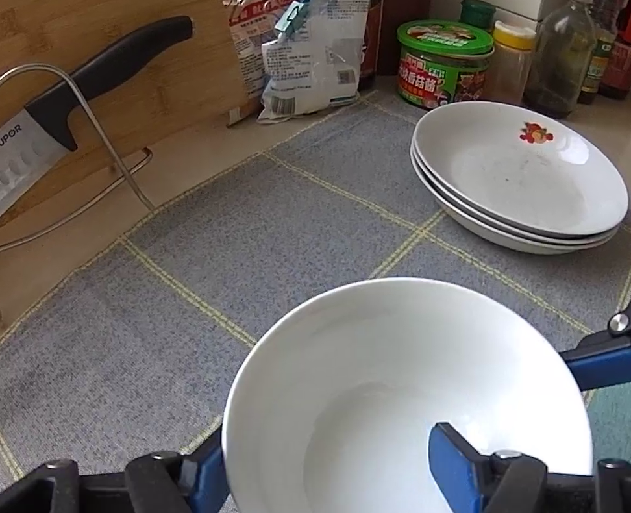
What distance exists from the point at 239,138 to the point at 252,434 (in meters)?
0.357

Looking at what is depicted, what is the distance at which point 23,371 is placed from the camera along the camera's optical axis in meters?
0.254

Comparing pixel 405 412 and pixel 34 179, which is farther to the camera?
pixel 34 179

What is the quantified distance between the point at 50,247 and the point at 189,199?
11.8cm

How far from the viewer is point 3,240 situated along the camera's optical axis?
1.119ft

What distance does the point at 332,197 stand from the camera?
14.95 inches

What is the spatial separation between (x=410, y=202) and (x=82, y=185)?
282 millimetres

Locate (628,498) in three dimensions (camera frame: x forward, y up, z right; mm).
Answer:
(72, -46, 62)

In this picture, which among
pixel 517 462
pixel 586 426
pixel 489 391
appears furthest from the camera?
pixel 489 391

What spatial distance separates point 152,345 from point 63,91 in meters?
0.176

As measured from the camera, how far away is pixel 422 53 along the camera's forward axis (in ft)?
1.514

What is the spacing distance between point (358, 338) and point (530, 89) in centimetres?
49.3

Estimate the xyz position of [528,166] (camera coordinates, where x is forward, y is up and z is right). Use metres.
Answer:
(0.394, 0.084, 0.185)

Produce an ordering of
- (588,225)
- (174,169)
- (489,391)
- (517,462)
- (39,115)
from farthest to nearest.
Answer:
(174,169), (588,225), (39,115), (489,391), (517,462)

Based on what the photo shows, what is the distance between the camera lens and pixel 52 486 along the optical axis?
0.259ft

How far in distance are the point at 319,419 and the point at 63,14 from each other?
1.009ft

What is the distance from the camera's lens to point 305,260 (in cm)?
33.1

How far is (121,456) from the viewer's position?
0.225 metres

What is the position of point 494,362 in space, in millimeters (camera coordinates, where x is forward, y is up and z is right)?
(153, -35, 61)

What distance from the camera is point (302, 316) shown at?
0.151 metres

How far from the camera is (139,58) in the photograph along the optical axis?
0.984ft

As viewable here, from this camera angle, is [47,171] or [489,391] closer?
[489,391]

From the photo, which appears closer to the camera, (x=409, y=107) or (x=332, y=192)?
(x=332, y=192)
